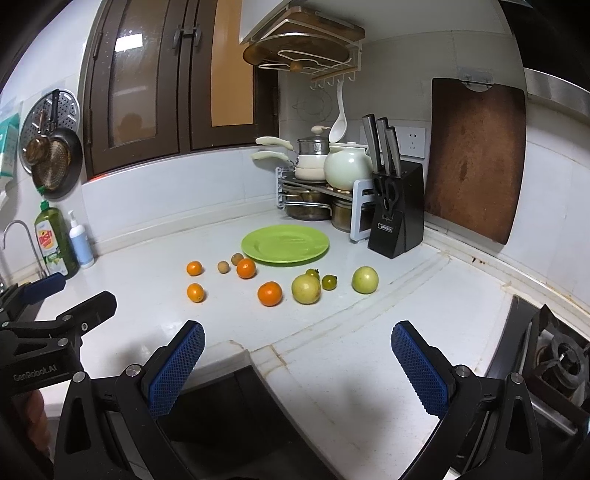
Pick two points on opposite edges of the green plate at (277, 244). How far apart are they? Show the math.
Actual span ≈ 21.8 cm
Edges: (241, 244), (329, 244)
Span in the image = 329 - 241 = 88 px
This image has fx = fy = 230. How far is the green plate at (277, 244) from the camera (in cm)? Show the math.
Distance from the camera = focal length · actual span / span in the image = 230 · 21.8 / 88 = 57.0 cm
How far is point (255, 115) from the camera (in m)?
0.761
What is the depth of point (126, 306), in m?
0.356
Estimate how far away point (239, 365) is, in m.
0.293
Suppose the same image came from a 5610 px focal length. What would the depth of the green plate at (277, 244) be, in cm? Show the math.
Distance from the camera = focal length · actual span / span in the image = 5610 · 21.8 / 88 = 1389.8 cm
